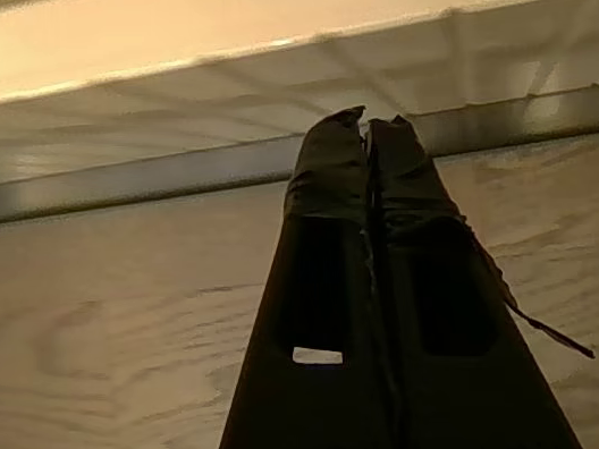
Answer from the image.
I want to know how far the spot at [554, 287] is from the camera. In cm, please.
51.4 cm
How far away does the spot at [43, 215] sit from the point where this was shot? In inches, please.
24.0 in
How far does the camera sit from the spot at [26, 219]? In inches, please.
24.1 in
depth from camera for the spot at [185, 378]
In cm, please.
58.3 cm
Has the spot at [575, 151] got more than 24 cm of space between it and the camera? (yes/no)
Yes
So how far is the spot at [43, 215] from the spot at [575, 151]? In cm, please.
41.4 cm
